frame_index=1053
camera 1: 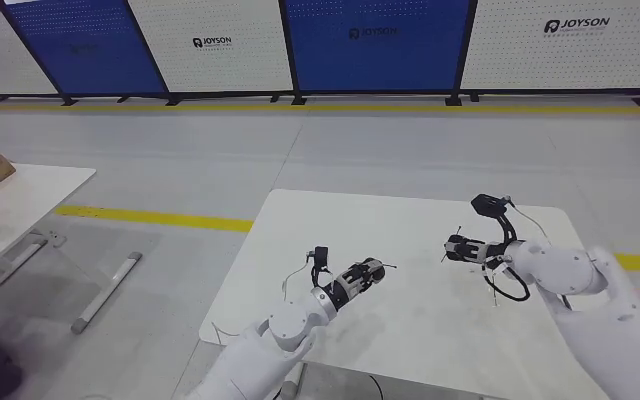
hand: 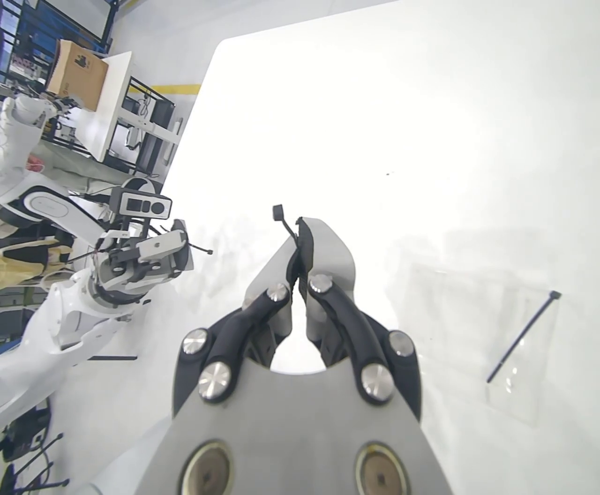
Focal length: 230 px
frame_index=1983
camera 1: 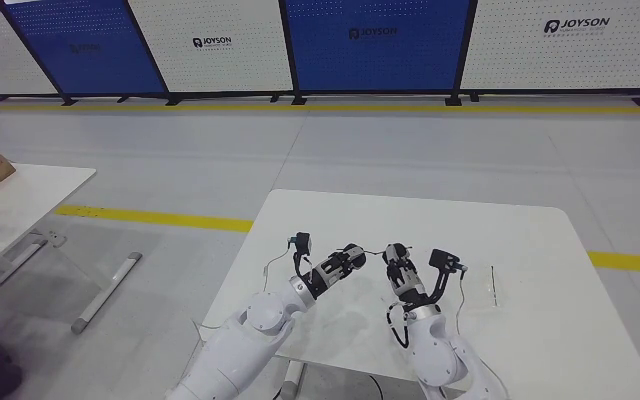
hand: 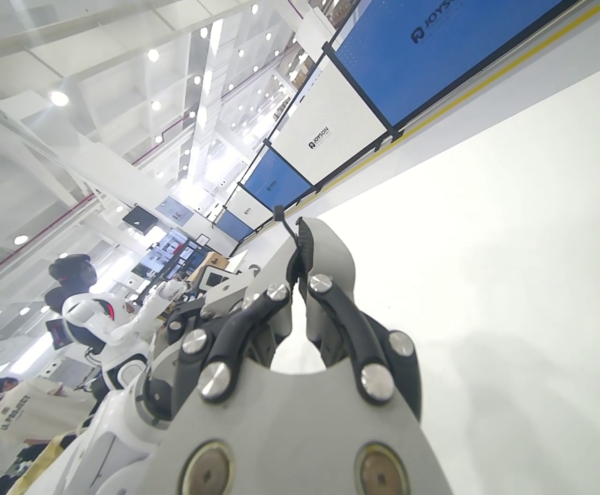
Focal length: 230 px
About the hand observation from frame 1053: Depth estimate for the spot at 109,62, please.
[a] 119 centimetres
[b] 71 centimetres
a

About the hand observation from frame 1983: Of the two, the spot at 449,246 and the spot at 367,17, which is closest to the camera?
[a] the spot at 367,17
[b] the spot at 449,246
b

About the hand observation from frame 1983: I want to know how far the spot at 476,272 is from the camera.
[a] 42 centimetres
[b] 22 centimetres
b

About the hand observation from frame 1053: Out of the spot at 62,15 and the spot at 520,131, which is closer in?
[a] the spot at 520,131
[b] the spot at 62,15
a

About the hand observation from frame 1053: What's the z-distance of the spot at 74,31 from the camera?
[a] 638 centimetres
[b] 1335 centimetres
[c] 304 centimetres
c

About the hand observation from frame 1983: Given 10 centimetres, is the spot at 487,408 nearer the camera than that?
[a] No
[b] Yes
a

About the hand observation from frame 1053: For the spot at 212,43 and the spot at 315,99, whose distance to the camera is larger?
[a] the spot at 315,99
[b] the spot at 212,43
b

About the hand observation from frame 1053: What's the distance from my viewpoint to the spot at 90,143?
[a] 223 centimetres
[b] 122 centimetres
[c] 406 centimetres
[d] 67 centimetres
b

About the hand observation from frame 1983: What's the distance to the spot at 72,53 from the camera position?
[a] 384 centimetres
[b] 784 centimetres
a

